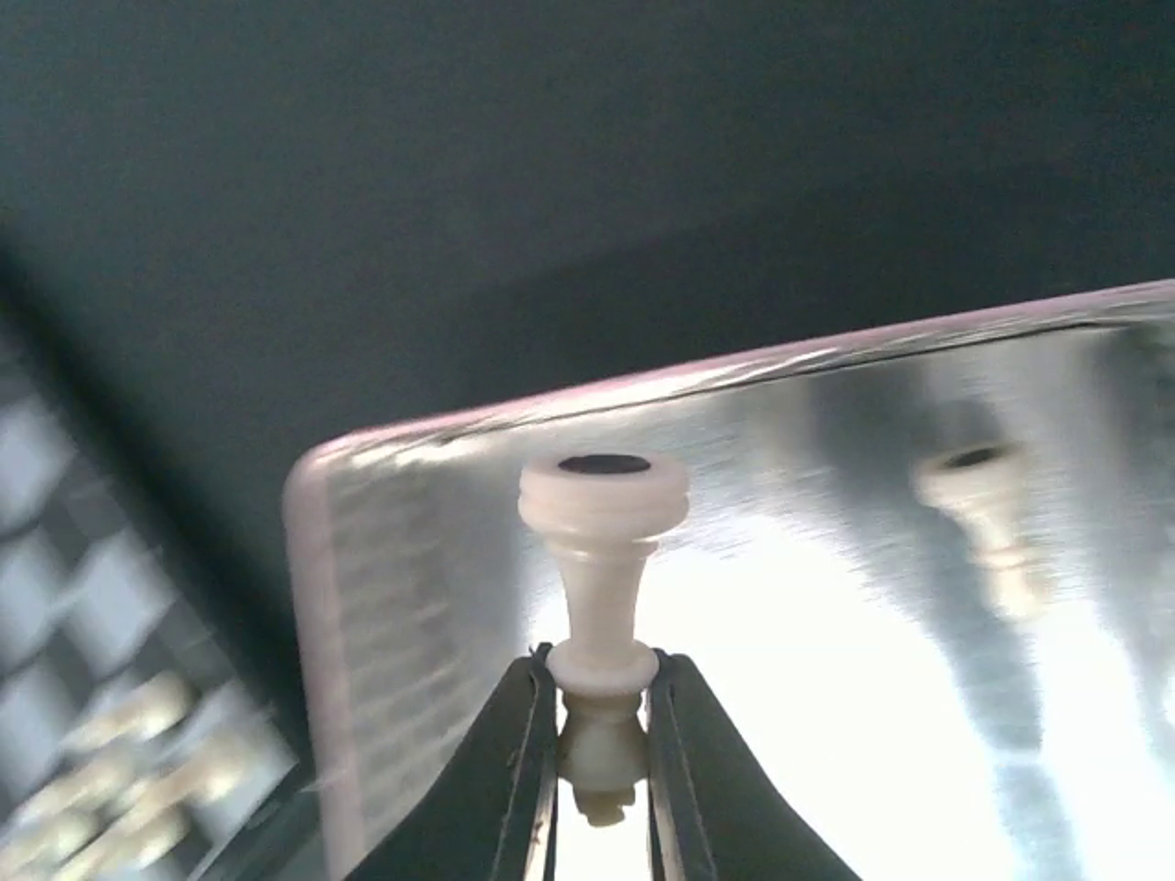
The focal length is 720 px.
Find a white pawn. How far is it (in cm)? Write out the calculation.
Location: (977, 485)
Endpoints: (967, 449), (993, 607)
Apparent size = √((993 - 967)² + (607 - 449)²) = 160 px
Real size ≈ 3.3 cm
Depth = focal length × real size / apparent size = 720 × 3.3 / 160 = 14.8 cm
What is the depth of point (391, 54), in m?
0.204
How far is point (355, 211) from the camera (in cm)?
21.0
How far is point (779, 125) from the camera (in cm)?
16.4
